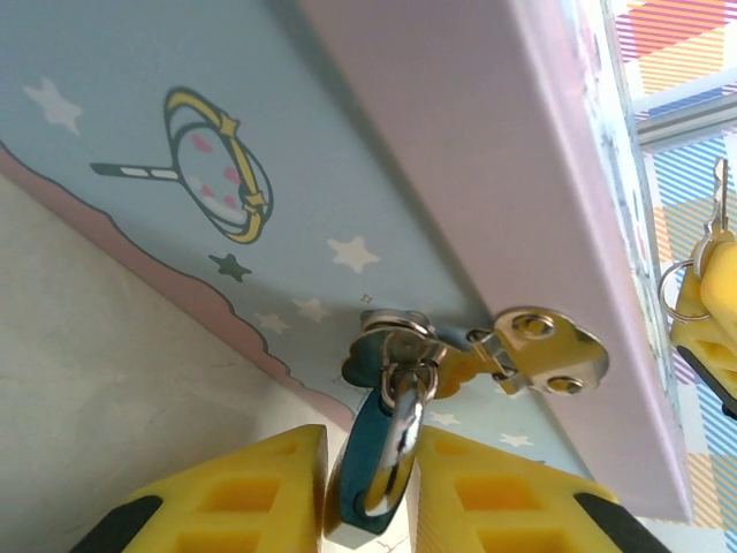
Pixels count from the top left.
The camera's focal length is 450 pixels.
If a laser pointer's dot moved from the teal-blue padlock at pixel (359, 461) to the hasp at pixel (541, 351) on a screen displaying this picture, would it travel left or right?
Right.
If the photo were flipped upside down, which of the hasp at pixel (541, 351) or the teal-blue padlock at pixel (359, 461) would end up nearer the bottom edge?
The hasp.
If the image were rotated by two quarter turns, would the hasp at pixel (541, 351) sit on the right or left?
Left.
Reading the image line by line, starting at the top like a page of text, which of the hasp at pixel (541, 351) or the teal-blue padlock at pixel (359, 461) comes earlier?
The hasp.
